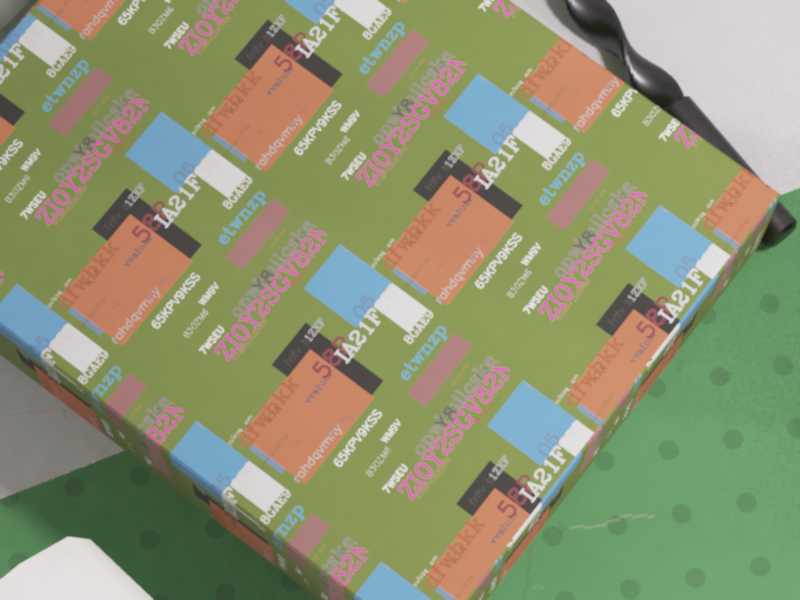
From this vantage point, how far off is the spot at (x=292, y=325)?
about 81.7 centimetres
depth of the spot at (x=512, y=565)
about 85.2 centimetres
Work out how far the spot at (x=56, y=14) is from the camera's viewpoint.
about 84.2 centimetres
